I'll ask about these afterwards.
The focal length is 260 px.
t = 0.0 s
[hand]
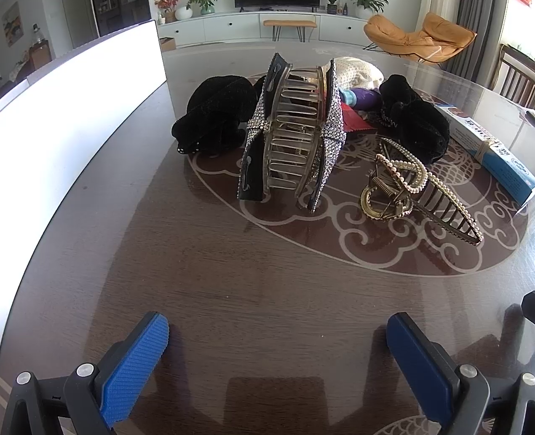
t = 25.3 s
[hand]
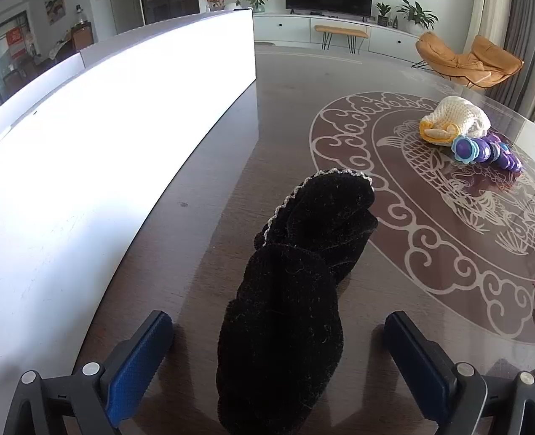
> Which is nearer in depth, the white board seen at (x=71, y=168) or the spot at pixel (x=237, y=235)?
white board seen at (x=71, y=168)
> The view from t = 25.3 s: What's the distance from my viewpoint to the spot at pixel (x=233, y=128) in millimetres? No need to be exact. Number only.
224
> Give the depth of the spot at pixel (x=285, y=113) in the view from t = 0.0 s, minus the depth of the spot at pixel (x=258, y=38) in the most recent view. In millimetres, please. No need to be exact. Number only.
-2182
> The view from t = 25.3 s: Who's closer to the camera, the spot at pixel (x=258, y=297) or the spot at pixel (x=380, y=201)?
spot at pixel (x=258, y=297)
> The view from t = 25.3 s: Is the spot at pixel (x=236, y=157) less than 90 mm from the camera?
No
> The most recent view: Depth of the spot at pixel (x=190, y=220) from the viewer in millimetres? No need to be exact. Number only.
154
